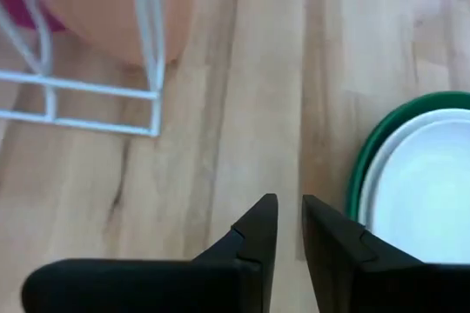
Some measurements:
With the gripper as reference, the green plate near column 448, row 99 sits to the right.
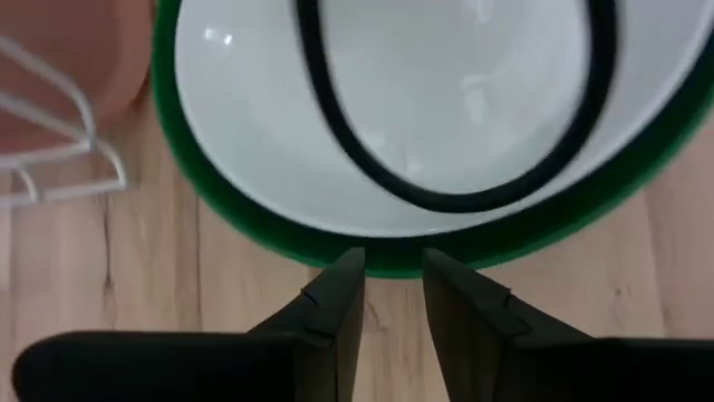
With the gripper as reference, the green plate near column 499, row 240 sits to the right.
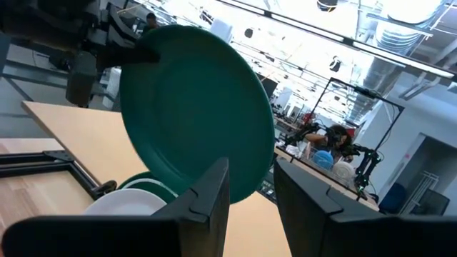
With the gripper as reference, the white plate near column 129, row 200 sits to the left.
